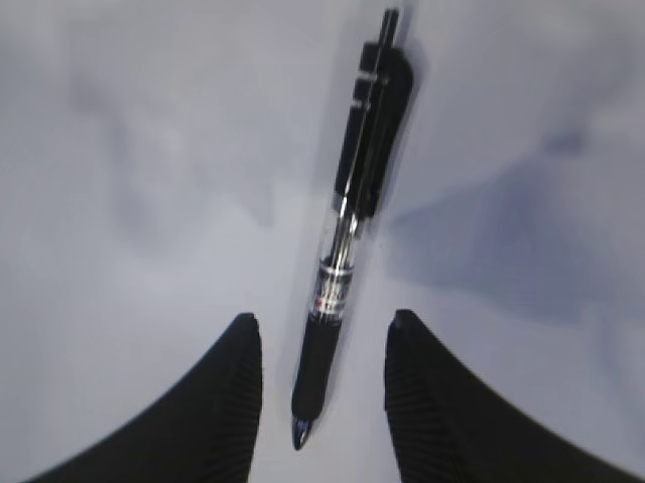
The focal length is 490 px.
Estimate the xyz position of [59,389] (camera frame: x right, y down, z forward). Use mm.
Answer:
(-110, 70, 207)

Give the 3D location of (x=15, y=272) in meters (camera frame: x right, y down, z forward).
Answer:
(-0.119, 0.019, 0.193)

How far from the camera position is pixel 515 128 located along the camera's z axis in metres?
0.145

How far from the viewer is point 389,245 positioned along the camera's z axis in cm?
16.3

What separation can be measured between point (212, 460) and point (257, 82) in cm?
11.3

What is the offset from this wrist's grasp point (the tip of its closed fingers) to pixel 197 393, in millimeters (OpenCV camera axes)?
(-20, 3, -40)

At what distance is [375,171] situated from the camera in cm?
14.9

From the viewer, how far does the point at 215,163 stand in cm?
16.5

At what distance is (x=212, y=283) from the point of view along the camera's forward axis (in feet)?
0.587

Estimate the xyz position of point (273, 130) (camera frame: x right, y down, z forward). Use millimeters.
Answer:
(-16, -29, 158)

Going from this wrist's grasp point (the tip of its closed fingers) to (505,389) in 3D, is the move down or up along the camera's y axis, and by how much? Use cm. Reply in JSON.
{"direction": "down", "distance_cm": 3.2}

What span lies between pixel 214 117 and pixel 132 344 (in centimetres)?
9.6

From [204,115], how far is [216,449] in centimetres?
11.2

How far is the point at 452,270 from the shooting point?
161 millimetres

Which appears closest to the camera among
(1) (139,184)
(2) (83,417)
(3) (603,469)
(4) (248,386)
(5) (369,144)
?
(3) (603,469)

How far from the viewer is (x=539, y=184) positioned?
14.9 centimetres

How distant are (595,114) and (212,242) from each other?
0.126 metres

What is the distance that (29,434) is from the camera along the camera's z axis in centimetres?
21.8

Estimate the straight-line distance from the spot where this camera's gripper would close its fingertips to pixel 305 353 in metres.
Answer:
0.053

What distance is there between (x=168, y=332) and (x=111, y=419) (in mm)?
53

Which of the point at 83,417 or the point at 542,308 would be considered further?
the point at 83,417

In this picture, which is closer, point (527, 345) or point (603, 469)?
point (603, 469)

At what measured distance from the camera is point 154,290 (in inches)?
7.24

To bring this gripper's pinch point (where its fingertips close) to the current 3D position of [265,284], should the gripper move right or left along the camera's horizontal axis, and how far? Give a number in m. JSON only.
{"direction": "left", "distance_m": 0.020}

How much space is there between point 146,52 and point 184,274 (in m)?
0.076

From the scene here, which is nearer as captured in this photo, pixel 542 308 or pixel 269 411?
pixel 542 308

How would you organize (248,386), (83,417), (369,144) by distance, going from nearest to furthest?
(248,386) < (369,144) < (83,417)
